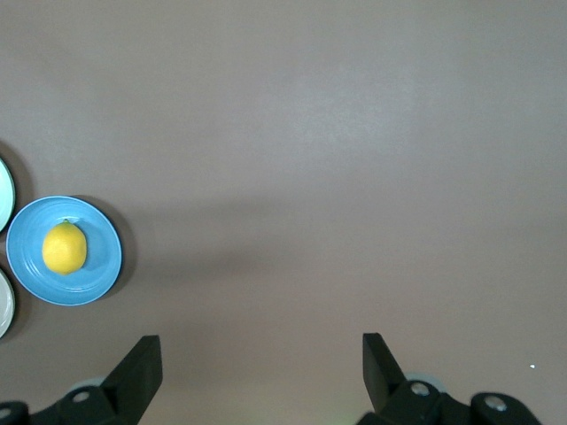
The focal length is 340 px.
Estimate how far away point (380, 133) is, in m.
0.584
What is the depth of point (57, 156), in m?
0.586
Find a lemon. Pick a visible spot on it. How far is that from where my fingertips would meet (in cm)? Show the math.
Where the fingertips would meet: at (263, 338), depth ≈ 16.4 cm
Lemon: at (65, 248), depth ≈ 55.1 cm
Forward = object depth − fingertip depth = 55.1 − 16.4 = 38.7 cm
Right of the fingertips ≈ -34.7 cm
Down from the fingertips ≈ -0.4 cm
Distance = √(forward² + right² + down²) = √(38.7² + (-34.7)² + (-0.4)²) = 52.0 cm
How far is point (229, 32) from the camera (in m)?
0.556
